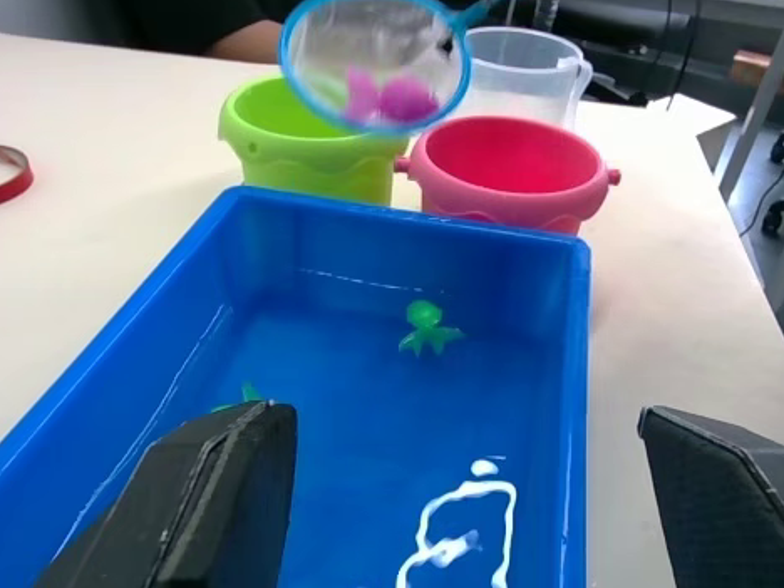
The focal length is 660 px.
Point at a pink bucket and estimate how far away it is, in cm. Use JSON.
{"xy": [506, 170], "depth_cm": 44.2}
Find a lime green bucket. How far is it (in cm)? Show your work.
Position in the image: (290, 151)
Edge pixels: (219, 117), (392, 169)
Size in pixels = √((392 − 219)² + (169 − 117)²) = 181 px
Actual size ≈ 9.8 cm
Depth = focal length × actual size ÷ size in pixels = 660 × 9.8 ÷ 181 = 35.7 cm
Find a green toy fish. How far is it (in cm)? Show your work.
Position in the image: (424, 315)
Edge pixels: (412, 326), (462, 337)
Size in pixels = √((462 − 412)² + (337 − 326)²) = 51 px
Actual size ≈ 2.9 cm
Depth = focal length × actual size ÷ size in pixels = 660 × 2.9 ÷ 51 = 37.5 cm
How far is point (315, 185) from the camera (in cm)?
37.6
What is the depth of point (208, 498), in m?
0.065
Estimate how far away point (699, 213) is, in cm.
57.6
